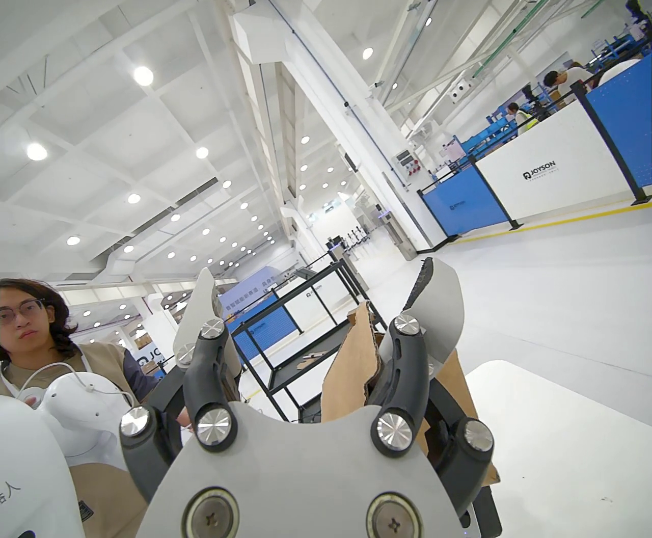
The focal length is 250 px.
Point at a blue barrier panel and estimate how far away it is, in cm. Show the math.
Pixel: (463, 204)
Edge pixels: (447, 180), (478, 228)
Apparent span = √((478 - 447)² + (228 - 180)²) = 57 px
True span ≈ 86.7 cm
Distance from the camera = focal length × true span / apparent span = 250 × 86.7 / 57 = 380.3 cm
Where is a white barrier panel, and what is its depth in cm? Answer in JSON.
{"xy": [560, 168], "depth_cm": 217.7}
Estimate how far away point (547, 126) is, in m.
2.059
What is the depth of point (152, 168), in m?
3.729
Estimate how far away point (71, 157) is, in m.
2.823
